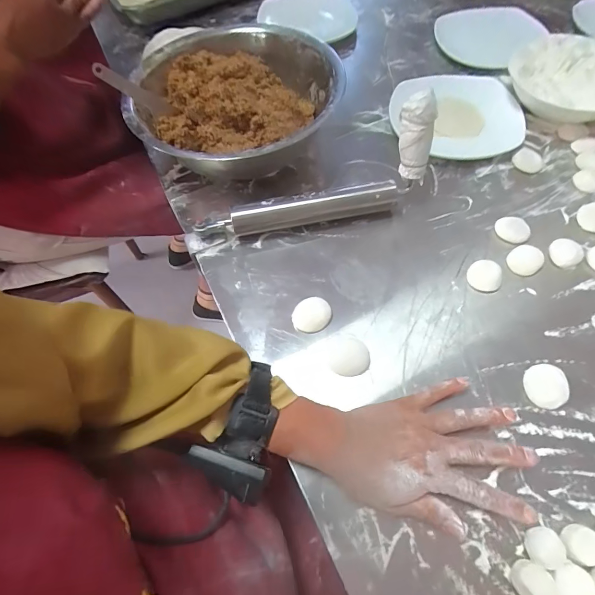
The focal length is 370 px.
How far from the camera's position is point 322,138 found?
21.86 inches

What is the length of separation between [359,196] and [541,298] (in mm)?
232

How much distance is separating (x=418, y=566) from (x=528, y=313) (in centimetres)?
26.7

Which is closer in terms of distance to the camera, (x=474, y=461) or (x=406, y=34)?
(x=474, y=461)

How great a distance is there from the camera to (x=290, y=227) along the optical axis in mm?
457

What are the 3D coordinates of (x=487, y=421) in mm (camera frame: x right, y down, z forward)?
(165, 107, 318)

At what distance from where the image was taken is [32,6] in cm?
43.1

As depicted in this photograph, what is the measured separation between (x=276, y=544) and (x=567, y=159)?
579 millimetres

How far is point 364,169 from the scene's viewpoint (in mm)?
512

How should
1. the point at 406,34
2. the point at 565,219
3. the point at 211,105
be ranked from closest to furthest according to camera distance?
1. the point at 565,219
2. the point at 211,105
3. the point at 406,34

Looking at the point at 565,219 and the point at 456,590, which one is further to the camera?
the point at 565,219

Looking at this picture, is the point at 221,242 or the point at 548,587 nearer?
the point at 548,587

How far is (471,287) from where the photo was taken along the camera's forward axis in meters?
0.409

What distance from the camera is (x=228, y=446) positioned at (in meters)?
0.301

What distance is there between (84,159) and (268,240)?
418 millimetres

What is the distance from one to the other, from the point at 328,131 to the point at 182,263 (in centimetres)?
81.6

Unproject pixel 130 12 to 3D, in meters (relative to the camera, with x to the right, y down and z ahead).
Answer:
(-0.346, -0.591, 0.760)

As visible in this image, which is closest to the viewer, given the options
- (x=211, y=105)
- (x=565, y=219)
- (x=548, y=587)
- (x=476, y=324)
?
(x=548, y=587)

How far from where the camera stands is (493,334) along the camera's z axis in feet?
1.263

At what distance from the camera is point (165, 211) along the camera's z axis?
693 mm

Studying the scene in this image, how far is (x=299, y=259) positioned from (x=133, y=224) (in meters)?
0.398

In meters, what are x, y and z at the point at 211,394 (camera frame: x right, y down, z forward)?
(-0.064, 0.071, 0.271)

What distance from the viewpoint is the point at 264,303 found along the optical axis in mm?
418
